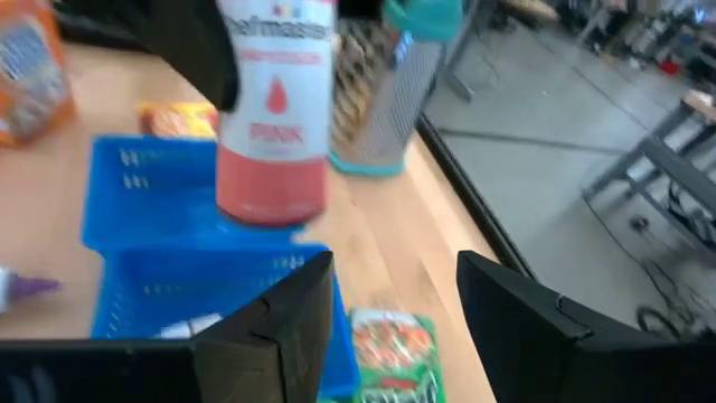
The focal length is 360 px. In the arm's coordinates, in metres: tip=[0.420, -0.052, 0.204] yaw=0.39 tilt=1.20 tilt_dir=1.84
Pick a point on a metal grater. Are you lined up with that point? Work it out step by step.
Metal grater: at (386, 65)
Going straight down, the gripper lands: below the picture
Gap right in the picture ≈ 0.034 m
Gap up in the picture ≈ 0.309 m
Picture right, in the arm's axes = (cos(yaw), sin(yaw)) = (cos(0.39), sin(0.39)) = (0.925, 0.380)
Picture up, in the arm's axes = (-sin(yaw), cos(yaw)) = (-0.380, 0.925)
Move = gap right × picture right + gap up × picture up = 0.034 × (0.925, 0.380) + 0.309 × (-0.380, 0.925) = (-0.086, 0.299) m
Target = tip + move = (0.420, -0.052) + (-0.086, 0.299) = (0.334, 0.247) m
Distance to move = √((-0.086)² + 0.299²) = 0.311 m
Lined up (within 0.02 m)? 0.311 ≥ 0.02, so no
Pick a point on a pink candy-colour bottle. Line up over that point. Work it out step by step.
Pink candy-colour bottle: at (274, 129)
Going straight down, the gripper lands: below the picture
Gap right in the picture ≈ -0.043 m
Gap up in the picture ≈ 0.012 m
Picture right, in the arm's axes = (cos(yaw), sin(yaw)) = (cos(0.39), sin(0.39)) = (0.925, 0.380)
Picture up, in the arm's axes = (-sin(yaw), cos(yaw)) = (-0.380, 0.925)
Move = gap right × picture right + gap up × picture up = -0.043 × (0.925, 0.380) + 0.012 × (-0.380, 0.925) = (-0.044, -0.005) m
Target = tip + move = (0.420, -0.052) + (-0.044, -0.005) = (0.376, -0.057) m
Distance to move = √((-0.044)² + (-0.005)²) = 0.044 m
Lined up to begin with (within 0.02 m)? 0.044 ≥ 0.02, so no
